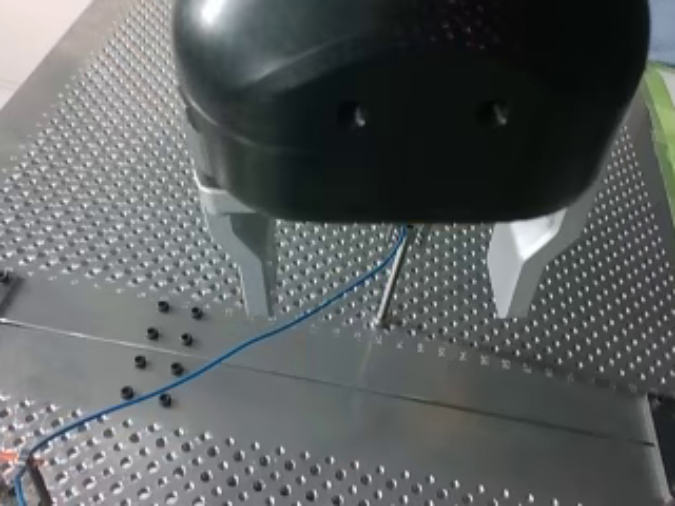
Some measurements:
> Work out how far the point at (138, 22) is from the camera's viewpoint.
35.4 inches
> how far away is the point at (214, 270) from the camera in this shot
24.2 inches
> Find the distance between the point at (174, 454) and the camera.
19.1 inches
